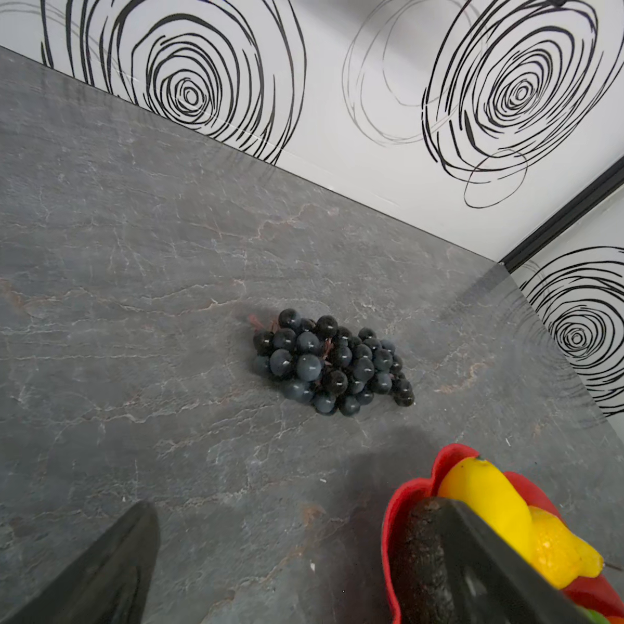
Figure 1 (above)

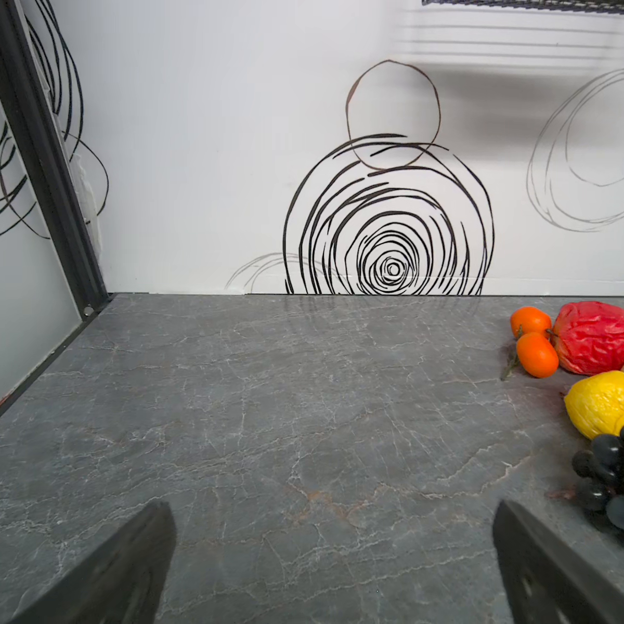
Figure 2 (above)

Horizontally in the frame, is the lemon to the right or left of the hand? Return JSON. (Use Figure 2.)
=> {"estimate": "right"}
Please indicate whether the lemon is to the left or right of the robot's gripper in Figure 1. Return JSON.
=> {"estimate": "right"}
